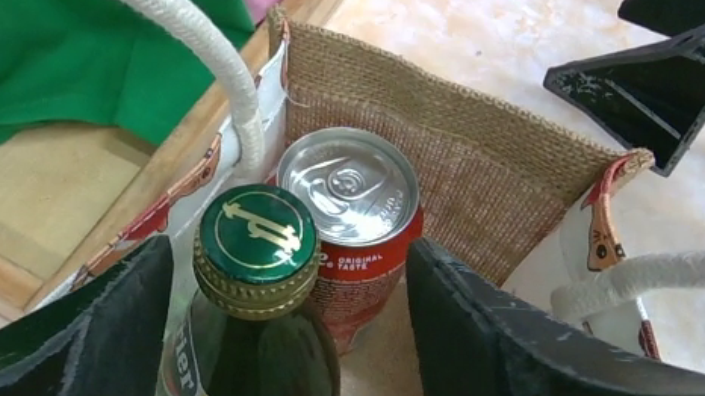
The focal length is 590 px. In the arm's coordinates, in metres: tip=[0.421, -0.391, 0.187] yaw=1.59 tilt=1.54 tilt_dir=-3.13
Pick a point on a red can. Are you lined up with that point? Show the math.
Red can: pixel (357, 201)
Going straight down, the gripper lands at: (289, 253)
Gap right in the picture ~ 0.025 m
Gap up in the picture ~ 0.050 m
Picture right, in the arm's axes = (cos(yaw), sin(yaw)) = (cos(1.59), sin(1.59)) = (-0.019, 1.000)
Picture up, in the arm's axes = (-sin(yaw), cos(yaw)) = (-1.000, -0.019)
Move = gap right * picture right + gap up * picture up = 0.025 * (-0.019, 1.000) + 0.050 * (-1.000, -0.019) = (-0.050, 0.024) m
Target = tip + move = (0.421, -0.391) + (-0.050, 0.024) = (0.371, -0.367) m
Distance to move = sqrt((-0.050)**2 + 0.024**2) = 0.055 m
Lined up (within 0.02 m)? 0.055 >= 0.02, so no
